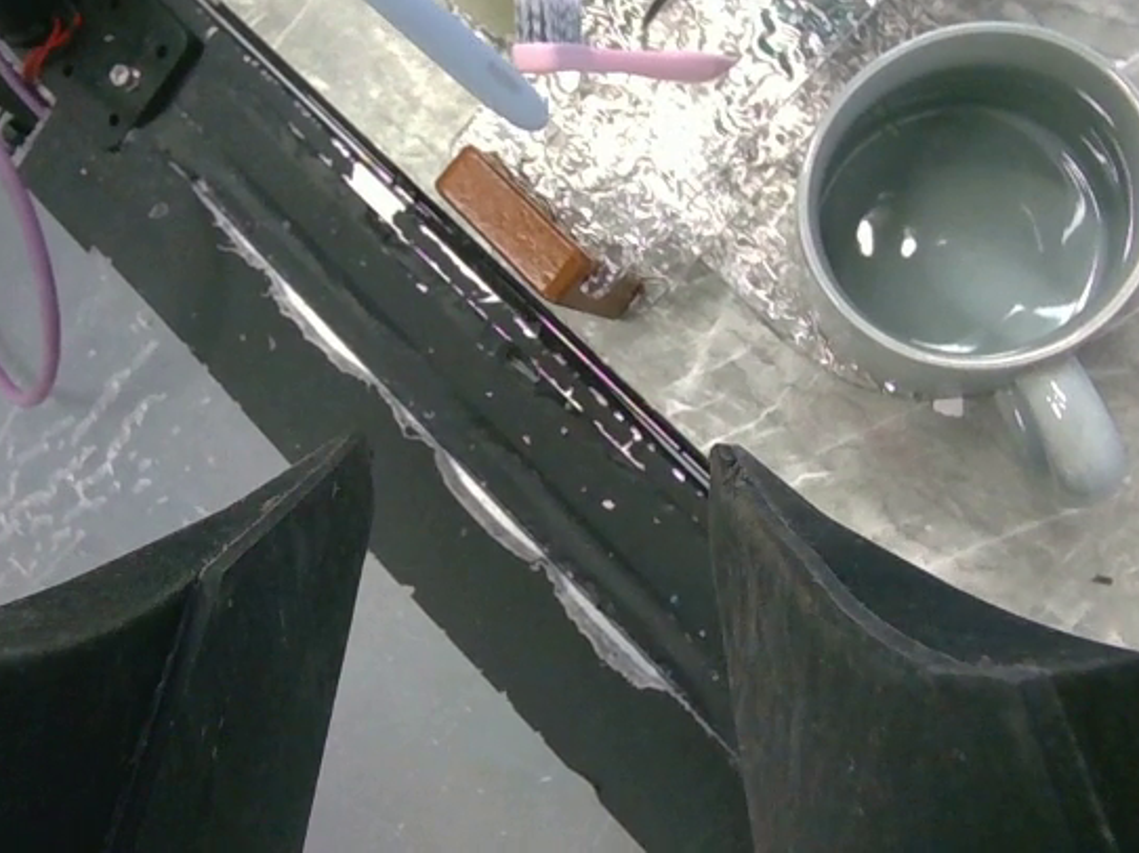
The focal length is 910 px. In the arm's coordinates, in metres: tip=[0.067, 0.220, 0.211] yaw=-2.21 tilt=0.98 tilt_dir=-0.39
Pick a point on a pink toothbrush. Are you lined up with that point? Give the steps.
Pink toothbrush: at (549, 49)
Where the gripper would land, going straight down: (744, 430)
Gap right in the image ~ -0.005 m
Gap up in the image ~ 0.077 m
Image right, in the arm's axes = (cos(yaw), sin(yaw)) = (cos(-2.21), sin(-2.21)) = (-0.597, -0.803)
Image up, in the arm's axes = (-sin(yaw), cos(yaw)) = (0.803, -0.597)
Move = gap right * image right + gap up * image up = -0.005 * (-0.597, -0.803) + 0.077 * (0.803, -0.597) = (0.065, -0.042) m
Goal = tip + move = (0.067, 0.220) + (0.065, -0.042) = (0.132, 0.178) m
Length of the move = sqrt(0.065**2 + (-0.042)**2) = 0.077 m
Lined up (within 0.02 m)? 0.077 >= 0.02, so no
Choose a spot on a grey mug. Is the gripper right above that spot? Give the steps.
Grey mug: at (982, 196)
Where the gripper would land, going straight down: (744, 430)
Gap right in the image ~ 0.082 m
Gap up in the image ~ 0.079 m
Image right, in the arm's axes = (cos(yaw), sin(yaw)) = (cos(-2.21), sin(-2.21)) = (-0.597, -0.803)
Image up, in the arm's axes = (-sin(yaw), cos(yaw)) = (0.803, -0.597)
Move = gap right * image right + gap up * image up = 0.082 * (-0.597, -0.803) + 0.079 * (0.803, -0.597) = (0.014, -0.113) m
Goal = tip + move = (0.067, 0.220) + (0.014, -0.113) = (0.081, 0.107) m
Length of the move = sqrt(0.014**2 + (-0.113)**2) = 0.114 m
Lined up (within 0.02 m)? 0.114 >= 0.02, so no
